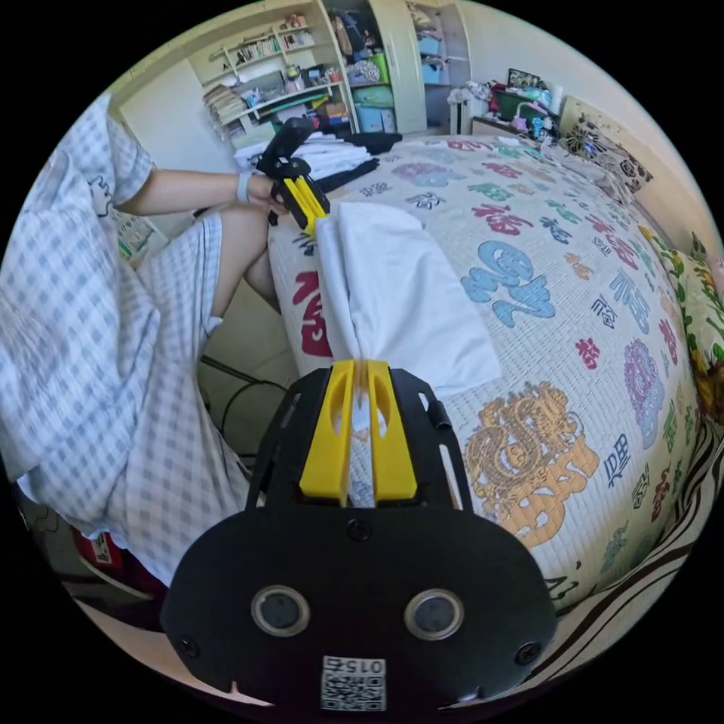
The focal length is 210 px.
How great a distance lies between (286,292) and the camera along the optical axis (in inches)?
11.84

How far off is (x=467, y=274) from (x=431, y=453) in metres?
0.25

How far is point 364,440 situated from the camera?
0.646ft

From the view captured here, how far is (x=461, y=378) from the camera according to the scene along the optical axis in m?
0.19

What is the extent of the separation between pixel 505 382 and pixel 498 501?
0.12 meters

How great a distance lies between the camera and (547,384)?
0.582 feet

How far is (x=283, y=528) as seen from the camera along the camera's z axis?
0.04 meters

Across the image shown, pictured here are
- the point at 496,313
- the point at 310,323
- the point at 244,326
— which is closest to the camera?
the point at 496,313

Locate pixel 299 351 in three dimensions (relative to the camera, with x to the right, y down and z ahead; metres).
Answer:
(-0.082, -0.020, 0.264)

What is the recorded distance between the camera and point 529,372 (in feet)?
0.61

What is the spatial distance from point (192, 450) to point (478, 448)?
271 mm

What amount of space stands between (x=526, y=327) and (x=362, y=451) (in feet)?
0.76

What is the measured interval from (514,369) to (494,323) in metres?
0.06

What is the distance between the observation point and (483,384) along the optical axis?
0.634ft

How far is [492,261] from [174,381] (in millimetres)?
431

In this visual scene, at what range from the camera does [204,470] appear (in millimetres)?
149

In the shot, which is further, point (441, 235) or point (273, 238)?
point (273, 238)

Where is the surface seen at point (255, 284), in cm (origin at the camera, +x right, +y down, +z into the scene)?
(-26.7, -20.1, 46.0)

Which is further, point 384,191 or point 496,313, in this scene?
point 384,191

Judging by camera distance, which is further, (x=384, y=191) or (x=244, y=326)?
(x=244, y=326)

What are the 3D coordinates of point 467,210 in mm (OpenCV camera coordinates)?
(182, -272, 285)

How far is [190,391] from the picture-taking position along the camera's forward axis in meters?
0.20

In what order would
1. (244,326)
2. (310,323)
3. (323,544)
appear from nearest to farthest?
1. (323,544)
2. (310,323)
3. (244,326)
